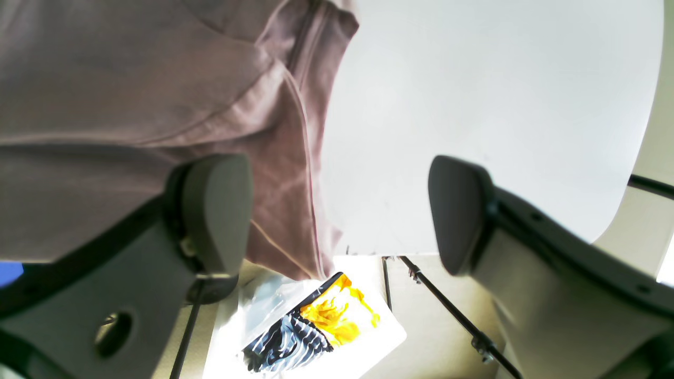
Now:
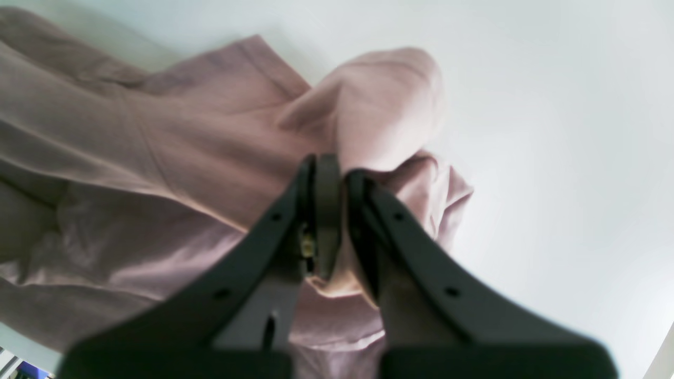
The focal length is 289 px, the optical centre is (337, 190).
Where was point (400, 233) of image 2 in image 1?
on the gripper
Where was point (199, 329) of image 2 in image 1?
on the gripper
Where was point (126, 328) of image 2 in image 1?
on the gripper
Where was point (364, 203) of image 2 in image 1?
on the gripper
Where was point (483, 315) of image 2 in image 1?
on the gripper
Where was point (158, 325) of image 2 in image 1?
on the gripper
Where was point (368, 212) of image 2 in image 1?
on the gripper
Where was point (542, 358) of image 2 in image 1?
on the gripper
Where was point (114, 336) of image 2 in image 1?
on the gripper
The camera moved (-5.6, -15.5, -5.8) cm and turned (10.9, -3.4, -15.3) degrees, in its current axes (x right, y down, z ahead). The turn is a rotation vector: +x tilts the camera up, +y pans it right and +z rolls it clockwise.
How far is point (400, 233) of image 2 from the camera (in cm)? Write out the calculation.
Match in image 1: it moves with the camera, so can't triangulate
Estimated depth ≈ 7.7 cm
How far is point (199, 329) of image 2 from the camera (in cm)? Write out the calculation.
Match in image 1: it moves with the camera, so can't triangulate
Estimated depth ≈ 5.0 cm
